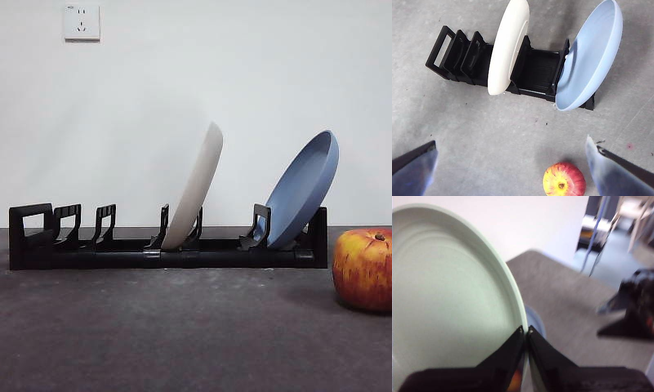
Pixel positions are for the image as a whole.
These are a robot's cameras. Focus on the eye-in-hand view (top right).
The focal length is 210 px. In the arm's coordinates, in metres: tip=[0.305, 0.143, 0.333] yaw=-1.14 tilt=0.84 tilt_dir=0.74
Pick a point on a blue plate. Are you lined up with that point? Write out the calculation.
Blue plate: at (591, 54)
Spot straight below the gripper: (566, 184)
Error right in the image ≈ 0.074 m
Error up in the image ≈ 0.217 m
Image right, in the arm's axes = (cos(yaw), sin(yaw)) = (cos(-1.14), sin(-1.14)) = (0.418, -0.909)
Image up, in the arm's axes = (-sin(yaw), cos(yaw)) = (0.909, 0.418)
Move = error right * image right + error up * image up = 0.074 * (0.418, -0.909) + 0.217 * (0.909, 0.418) = (0.228, 0.023) m
Goal = tip + move = (0.305, 0.143) + (0.228, 0.023) = (0.533, 0.166) m
Length of the move = sqrt(0.228^2 + 0.023^2) = 0.229 m
Lined up (within 0.02 m)? 0.229 >= 0.02, so no
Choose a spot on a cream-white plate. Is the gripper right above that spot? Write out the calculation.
Cream-white plate: at (507, 45)
Spot straight below the gripper: (566, 184)
Error right in the image ≈ -0.054 m
Error up in the image ≈ 0.196 m
Image right, in the arm's axes = (cos(yaw), sin(yaw)) = (cos(-1.14), sin(-1.14)) = (0.418, -0.909)
Image up, in the arm's axes = (-sin(yaw), cos(yaw)) = (0.909, 0.418)
Move = error right * image right + error up * image up = -0.054 * (0.418, -0.909) + 0.196 * (0.909, 0.418) = (0.156, 0.131) m
Goal = tip + move = (0.305, 0.143) + (0.156, 0.131) = (0.461, 0.274) m
Length of the move = sqrt(0.156^2 + 0.131^2) = 0.204 m
Lined up (within 0.02 m)? 0.204 >= 0.02, so no
